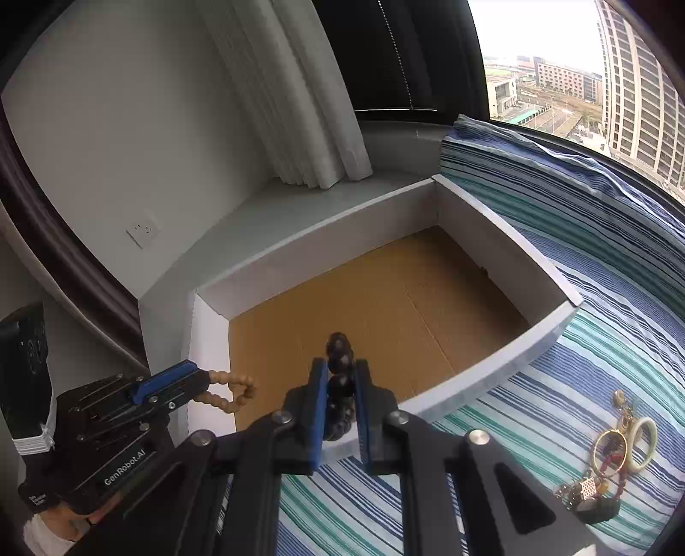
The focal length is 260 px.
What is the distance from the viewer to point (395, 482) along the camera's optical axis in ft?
0.80

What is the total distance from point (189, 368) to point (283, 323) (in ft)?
0.85

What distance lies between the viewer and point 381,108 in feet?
2.09

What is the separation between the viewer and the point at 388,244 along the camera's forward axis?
1.540ft

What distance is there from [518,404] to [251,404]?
37.0 cm

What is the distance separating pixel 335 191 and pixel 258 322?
41.0cm

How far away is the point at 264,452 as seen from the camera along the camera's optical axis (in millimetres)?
62

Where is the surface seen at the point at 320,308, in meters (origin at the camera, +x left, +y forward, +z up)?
(0.029, 0.430, -0.020)

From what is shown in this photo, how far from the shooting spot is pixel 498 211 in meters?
0.44

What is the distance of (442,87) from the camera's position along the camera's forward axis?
44.9 cm

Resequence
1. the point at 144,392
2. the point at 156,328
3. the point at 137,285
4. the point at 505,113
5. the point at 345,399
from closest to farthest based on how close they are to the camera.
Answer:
the point at 345,399, the point at 144,392, the point at 505,113, the point at 156,328, the point at 137,285

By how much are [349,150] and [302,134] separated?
0.13 meters

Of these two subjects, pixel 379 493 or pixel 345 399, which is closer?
pixel 345 399

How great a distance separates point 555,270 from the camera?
0.738 ft

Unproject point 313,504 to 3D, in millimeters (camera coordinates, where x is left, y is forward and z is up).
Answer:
(31, 248, -258)

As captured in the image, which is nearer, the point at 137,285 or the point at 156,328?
the point at 156,328

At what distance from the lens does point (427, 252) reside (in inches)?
16.97
